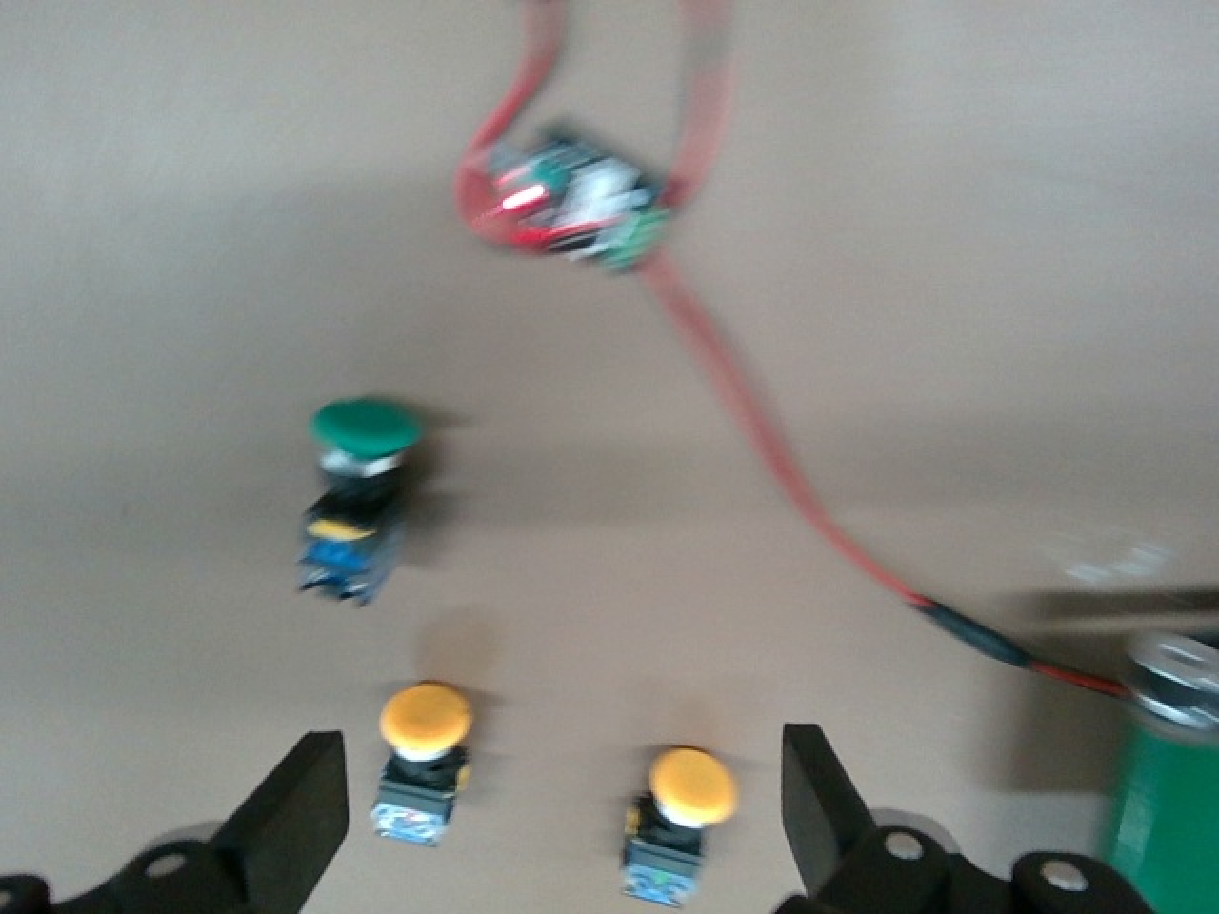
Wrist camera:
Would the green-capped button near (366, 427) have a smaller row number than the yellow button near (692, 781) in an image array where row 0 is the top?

yes

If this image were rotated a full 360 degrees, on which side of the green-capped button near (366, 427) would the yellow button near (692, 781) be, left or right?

right

